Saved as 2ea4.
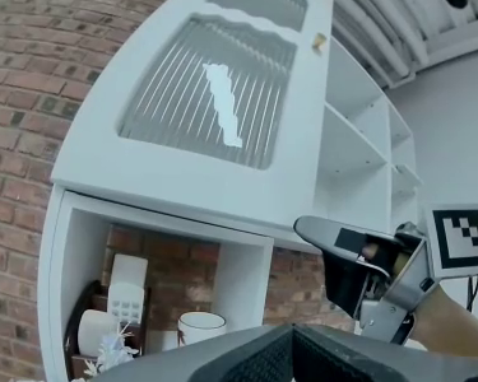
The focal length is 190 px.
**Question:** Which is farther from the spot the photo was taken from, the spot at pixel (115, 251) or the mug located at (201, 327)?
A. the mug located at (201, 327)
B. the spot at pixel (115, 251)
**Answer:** B. the spot at pixel (115, 251)

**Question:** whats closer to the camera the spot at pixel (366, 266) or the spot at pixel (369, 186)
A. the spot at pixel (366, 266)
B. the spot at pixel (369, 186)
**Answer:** A. the spot at pixel (366, 266)

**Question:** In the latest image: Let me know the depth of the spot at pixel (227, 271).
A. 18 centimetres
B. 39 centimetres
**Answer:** B. 39 centimetres

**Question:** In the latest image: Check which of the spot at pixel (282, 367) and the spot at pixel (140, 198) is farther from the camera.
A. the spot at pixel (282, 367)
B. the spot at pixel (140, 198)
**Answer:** B. the spot at pixel (140, 198)

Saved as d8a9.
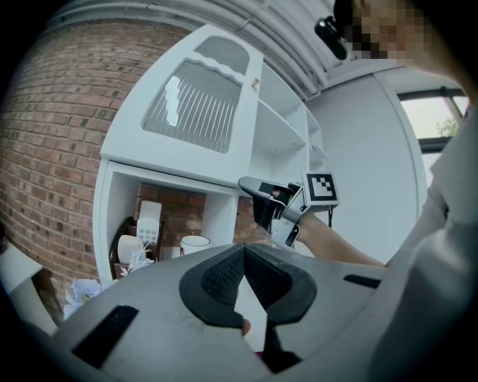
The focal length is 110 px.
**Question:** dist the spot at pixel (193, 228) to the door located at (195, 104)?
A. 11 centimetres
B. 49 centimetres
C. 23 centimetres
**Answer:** B. 49 centimetres

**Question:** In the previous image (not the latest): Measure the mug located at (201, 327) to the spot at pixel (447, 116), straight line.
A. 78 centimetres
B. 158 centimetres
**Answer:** B. 158 centimetres

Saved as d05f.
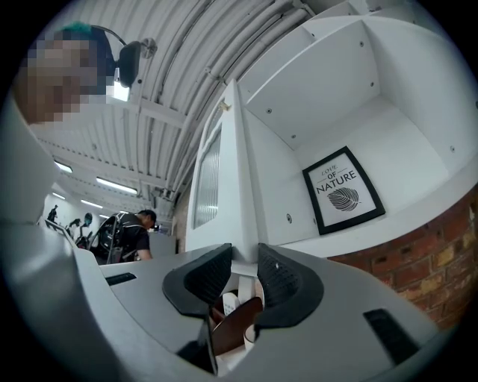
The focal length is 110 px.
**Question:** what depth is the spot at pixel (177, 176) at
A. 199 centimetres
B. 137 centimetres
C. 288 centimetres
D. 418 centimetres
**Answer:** A. 199 centimetres

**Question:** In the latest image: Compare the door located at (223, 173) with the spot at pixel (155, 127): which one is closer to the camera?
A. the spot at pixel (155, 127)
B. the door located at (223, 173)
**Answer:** B. the door located at (223, 173)

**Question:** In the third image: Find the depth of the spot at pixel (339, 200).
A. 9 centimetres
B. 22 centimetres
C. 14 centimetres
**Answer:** B. 22 centimetres

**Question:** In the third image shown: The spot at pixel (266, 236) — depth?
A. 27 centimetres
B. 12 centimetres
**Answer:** B. 12 centimetres

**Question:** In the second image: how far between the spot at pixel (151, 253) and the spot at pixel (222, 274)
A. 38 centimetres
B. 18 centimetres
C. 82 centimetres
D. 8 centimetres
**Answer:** B. 18 centimetres

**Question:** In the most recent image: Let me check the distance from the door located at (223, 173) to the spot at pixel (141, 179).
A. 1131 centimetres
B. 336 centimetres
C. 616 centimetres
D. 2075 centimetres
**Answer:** B. 336 centimetres

